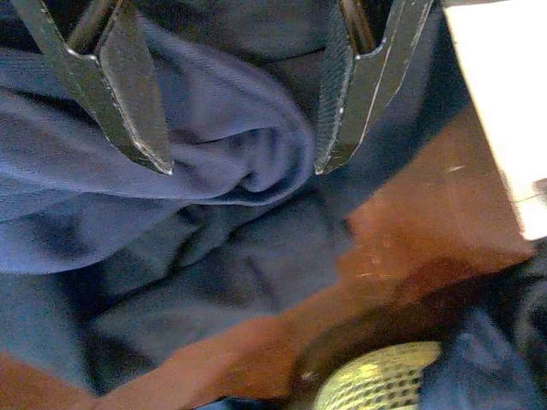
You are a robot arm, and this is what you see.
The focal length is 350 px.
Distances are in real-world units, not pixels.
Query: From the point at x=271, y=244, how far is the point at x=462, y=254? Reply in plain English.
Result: Looks like 17.3 cm.
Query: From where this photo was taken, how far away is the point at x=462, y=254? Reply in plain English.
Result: Looks like 30.3 cm.
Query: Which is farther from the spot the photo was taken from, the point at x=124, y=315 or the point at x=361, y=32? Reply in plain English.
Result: The point at x=124, y=315, by depth.
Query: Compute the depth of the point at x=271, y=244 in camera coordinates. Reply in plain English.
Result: Maybe 25.2 cm.
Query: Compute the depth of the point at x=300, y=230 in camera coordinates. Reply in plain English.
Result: 24.7 cm.
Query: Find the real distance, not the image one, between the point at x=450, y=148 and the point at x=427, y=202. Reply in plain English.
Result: My estimate is 4.7 cm.
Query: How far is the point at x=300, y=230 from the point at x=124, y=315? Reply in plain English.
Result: I get 12.9 cm.
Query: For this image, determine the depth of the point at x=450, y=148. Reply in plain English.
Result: Close to 24.1 cm.
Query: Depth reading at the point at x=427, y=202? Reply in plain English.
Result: I'd estimate 26.9 cm.
